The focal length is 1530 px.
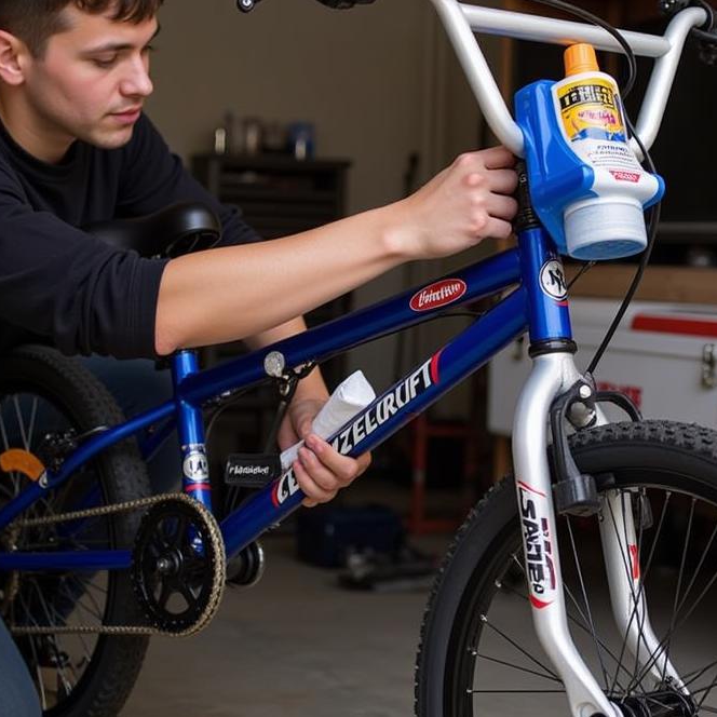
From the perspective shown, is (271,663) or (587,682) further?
(271,663)

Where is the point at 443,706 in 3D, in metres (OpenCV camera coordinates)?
(0.09, 0.37, 1.65)

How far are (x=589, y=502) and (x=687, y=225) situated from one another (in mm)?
2507

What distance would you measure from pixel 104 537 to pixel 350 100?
4.81 m

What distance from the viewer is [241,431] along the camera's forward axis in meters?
6.22

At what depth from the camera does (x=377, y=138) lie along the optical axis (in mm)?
6803

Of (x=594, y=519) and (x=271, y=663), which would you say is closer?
(x=594, y=519)

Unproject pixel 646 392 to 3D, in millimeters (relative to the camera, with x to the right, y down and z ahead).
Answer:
(608, 72, 3260)

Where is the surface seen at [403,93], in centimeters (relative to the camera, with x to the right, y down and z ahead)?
(20, -118, 684)

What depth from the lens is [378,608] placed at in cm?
356

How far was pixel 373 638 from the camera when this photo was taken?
3239 millimetres

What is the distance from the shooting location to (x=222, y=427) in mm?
6394

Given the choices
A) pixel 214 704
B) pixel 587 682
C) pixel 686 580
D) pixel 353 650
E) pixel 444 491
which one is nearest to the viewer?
pixel 587 682

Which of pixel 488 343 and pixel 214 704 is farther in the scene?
pixel 214 704

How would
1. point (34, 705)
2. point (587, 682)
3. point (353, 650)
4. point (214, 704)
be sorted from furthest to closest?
point (353, 650) → point (214, 704) → point (34, 705) → point (587, 682)

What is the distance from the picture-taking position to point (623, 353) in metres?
3.35

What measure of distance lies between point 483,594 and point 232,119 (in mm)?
4940

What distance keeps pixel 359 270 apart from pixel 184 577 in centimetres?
55

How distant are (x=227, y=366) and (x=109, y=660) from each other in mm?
474

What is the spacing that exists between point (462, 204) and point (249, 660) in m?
1.69

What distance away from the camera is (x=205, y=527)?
6.18 ft

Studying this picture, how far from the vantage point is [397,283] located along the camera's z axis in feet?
21.6

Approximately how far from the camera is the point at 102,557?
2046 mm
